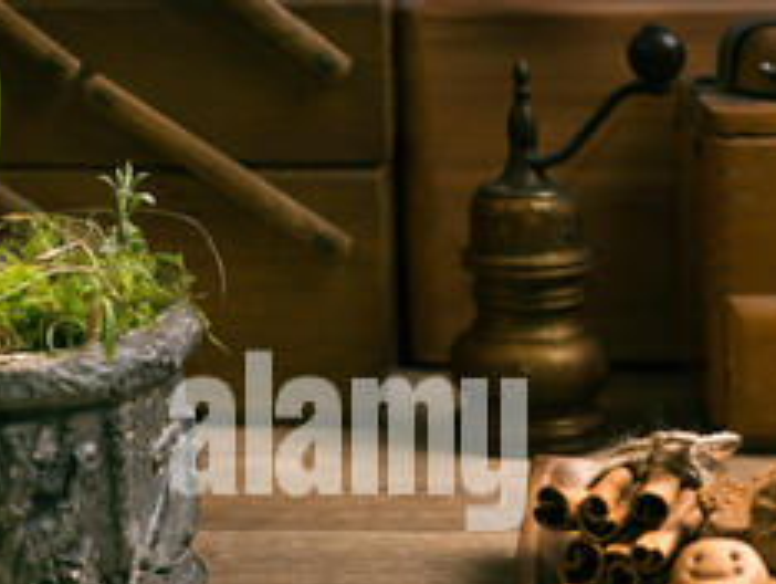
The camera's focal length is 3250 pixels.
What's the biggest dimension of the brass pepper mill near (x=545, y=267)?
Around 0.20 meters
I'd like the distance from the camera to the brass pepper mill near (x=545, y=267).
Around 1.50 meters
